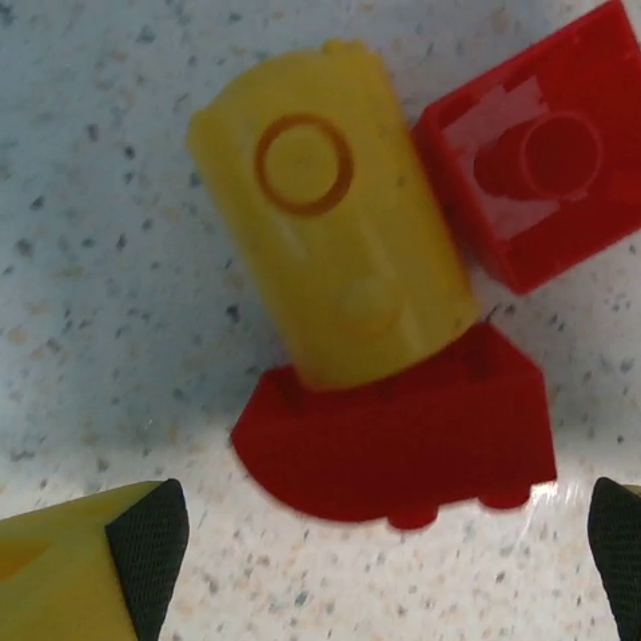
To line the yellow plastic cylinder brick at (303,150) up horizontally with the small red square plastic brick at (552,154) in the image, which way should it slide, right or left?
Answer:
right
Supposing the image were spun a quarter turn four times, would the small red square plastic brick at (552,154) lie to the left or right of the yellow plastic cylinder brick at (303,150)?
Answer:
right
